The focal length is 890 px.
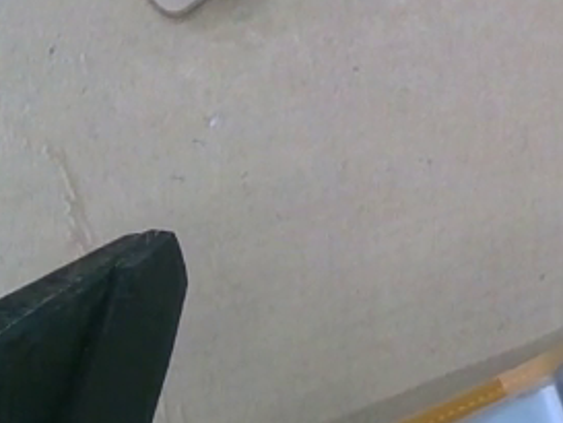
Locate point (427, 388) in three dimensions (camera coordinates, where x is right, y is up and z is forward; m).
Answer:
(0.042, -0.049, 0.251)

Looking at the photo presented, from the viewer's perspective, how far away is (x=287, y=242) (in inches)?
10.04

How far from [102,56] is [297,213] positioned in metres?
0.070

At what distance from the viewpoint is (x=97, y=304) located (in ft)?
0.408

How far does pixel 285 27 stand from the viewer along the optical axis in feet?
0.877

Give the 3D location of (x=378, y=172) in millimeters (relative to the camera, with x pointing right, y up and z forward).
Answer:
(29, 12, 262)

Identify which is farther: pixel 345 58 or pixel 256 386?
pixel 345 58

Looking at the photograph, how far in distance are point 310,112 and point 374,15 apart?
38mm

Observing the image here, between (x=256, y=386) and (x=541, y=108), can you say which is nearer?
(x=256, y=386)

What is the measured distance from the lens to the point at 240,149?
0.849 feet

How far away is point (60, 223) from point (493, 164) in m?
0.123

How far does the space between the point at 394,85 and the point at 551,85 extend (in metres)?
0.052

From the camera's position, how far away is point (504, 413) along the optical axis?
23.6cm

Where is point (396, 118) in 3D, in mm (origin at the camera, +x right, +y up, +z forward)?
(35, 28, 266)

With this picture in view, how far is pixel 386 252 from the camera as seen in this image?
25.7cm

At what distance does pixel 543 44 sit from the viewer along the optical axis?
0.907 ft

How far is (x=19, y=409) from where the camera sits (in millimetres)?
106

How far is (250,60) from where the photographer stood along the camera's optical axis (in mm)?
264

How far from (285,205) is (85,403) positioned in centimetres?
14.0

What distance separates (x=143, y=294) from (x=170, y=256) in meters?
0.015
